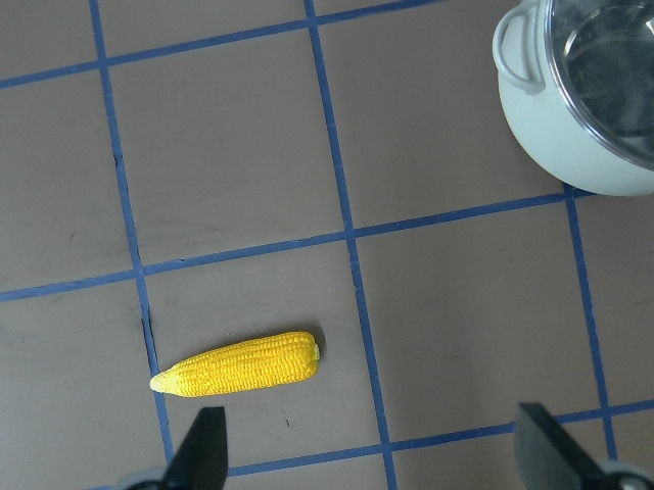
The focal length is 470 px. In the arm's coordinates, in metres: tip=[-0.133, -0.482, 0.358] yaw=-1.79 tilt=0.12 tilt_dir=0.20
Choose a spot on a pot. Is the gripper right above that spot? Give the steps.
Pot: at (566, 139)
Spot straight below the gripper: (357, 300)
Offset right in the picture ≈ 0.179 m
Offset up in the picture ≈ 0.149 m
Picture right, in the arm's axes = (cos(yaw), sin(yaw)) = (cos(-1.79), sin(-1.79)) = (-0.217, -0.976)
Picture up, in the arm's axes = (-sin(yaw), cos(yaw)) = (0.976, -0.217)
Move = offset right * picture right + offset up * picture up = 0.179 * (-0.217, -0.976) + 0.149 * (0.976, -0.217) = (0.107, -0.207) m
Goal = tip + move = (-0.133, -0.482) + (0.107, -0.207) = (-0.026, -0.689) m
Distance to move = sqrt(0.107^2 + (-0.207)^2) = 0.233 m
Lined up (within 0.02 m)? 0.233 >= 0.02, so no
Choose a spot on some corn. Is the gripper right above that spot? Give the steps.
Corn: at (239, 364)
Spot straight below the gripper: (357, 300)
Offset right in the picture ≈ -0.120 m
Offset up in the picture ≈ -0.060 m
Picture right, in the arm's axes = (cos(yaw), sin(yaw)) = (cos(-1.79), sin(-1.79)) = (-0.217, -0.976)
Picture up, in the arm's axes = (-sin(yaw), cos(yaw)) = (0.976, -0.217)
Move = offset right * picture right + offset up * picture up = -0.120 * (-0.217, -0.976) + (-0.060) * (0.976, -0.217) = (-0.033, 0.130) m
Goal = tip + move = (-0.133, -0.482) + (-0.033, 0.130) = (-0.166, -0.352) m
Distance to move = sqrt((-0.033)^2 + 0.130^2) = 0.134 m
Lined up (within 0.02 m)? 0.134 >= 0.02, so no
